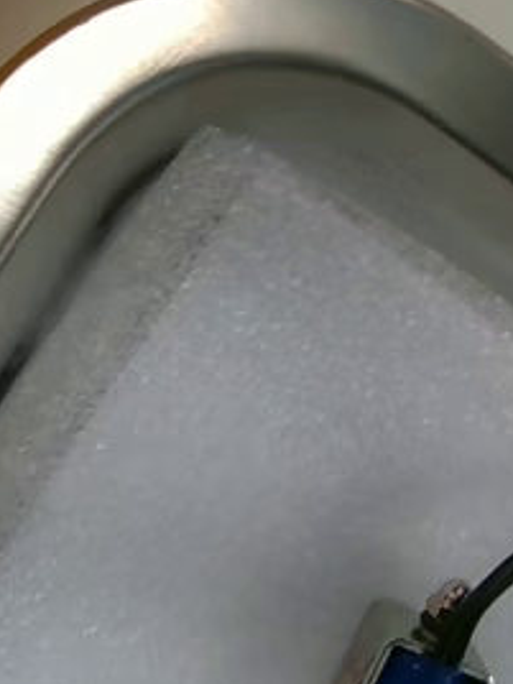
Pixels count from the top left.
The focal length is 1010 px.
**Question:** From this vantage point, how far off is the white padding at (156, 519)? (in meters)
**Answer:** 0.136 meters

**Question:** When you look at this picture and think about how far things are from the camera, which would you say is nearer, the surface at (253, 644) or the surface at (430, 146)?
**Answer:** the surface at (430, 146)

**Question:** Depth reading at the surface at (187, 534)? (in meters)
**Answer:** 0.136 meters

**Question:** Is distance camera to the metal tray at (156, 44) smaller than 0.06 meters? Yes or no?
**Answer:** no

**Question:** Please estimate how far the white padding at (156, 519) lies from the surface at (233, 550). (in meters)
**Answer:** 0.011 meters

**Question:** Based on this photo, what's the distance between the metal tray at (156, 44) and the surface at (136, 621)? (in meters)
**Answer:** 0.075 meters

